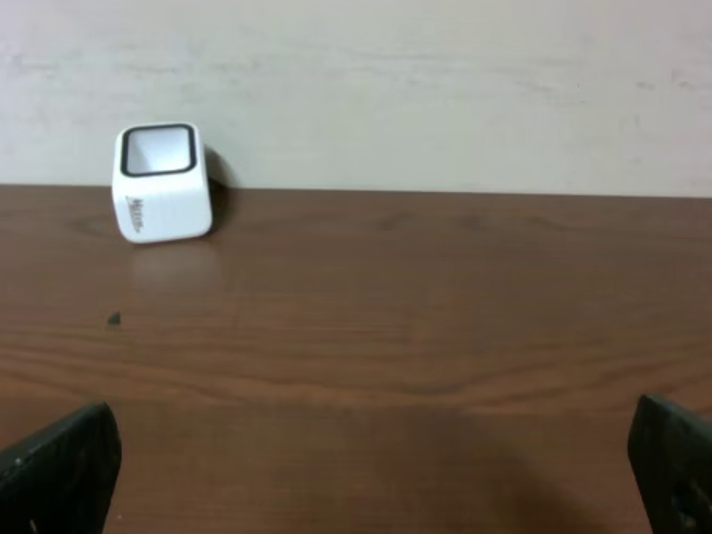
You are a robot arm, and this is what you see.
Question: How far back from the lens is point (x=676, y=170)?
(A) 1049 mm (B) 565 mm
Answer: B

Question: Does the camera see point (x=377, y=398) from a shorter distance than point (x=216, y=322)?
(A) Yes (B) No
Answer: A

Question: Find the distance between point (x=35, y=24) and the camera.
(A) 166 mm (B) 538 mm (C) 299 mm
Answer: B

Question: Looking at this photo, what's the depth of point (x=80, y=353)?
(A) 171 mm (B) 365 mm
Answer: B

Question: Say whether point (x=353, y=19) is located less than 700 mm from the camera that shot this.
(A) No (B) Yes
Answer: B

